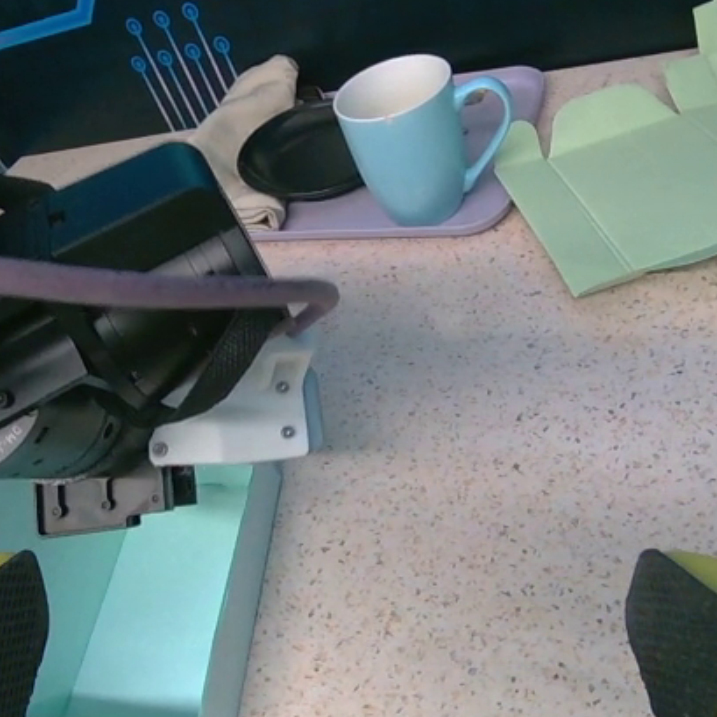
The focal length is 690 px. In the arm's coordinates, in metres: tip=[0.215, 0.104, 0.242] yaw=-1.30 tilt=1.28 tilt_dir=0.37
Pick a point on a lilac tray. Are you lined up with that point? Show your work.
Lilac tray: at (463, 212)
Where the gripper would land if lowered vertically: below the picture
Offset right in the picture ≈ 0.025 m
Offset up in the picture ≈ 0.386 m
Picture right, in the arm's axes = (cos(yaw), sin(yaw)) = (cos(-1.30), sin(-1.30)) = (0.267, -0.964)
Picture up, in the arm's axes = (-sin(yaw), cos(yaw)) = (0.964, 0.267)
Move = offset right * picture right + offset up * picture up = 0.025 * (0.267, -0.964) + 0.386 * (0.964, 0.267) = (0.379, 0.079) m
New position = tip + move = (0.215, 0.104) + (0.379, 0.079) = (0.594, 0.183) m
Distance to move = sqrt(0.379^2 + 0.079^2) = 0.387 m
Lined up (within 0.02 m)? 0.387 >= 0.02, so no
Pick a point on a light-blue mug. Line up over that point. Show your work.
Light-blue mug: at (402, 127)
Where the gripper would land if lowered vertically: below the picture
Offset right in the picture ≈ 0.002 m
Offset up in the picture ≈ 0.369 m
Picture right, in the arm's axes = (cos(yaw), sin(yaw)) = (cos(-1.30), sin(-1.30)) = (0.267, -0.964)
Picture up, in the arm's axes = (-sin(yaw), cos(yaw)) = (0.964, 0.267)
Move = offset right * picture right + offset up * picture up = 0.002 * (0.267, -0.964) + 0.369 * (0.964, 0.267) = (0.356, 0.097) m
New position = tip + move = (0.215, 0.104) + (0.356, 0.097) = (0.571, 0.201) m
Distance to move = sqrt(0.356^2 + 0.097^2) = 0.369 m
Already lined up (within 0.02 m)? 0.369 >= 0.02, so no
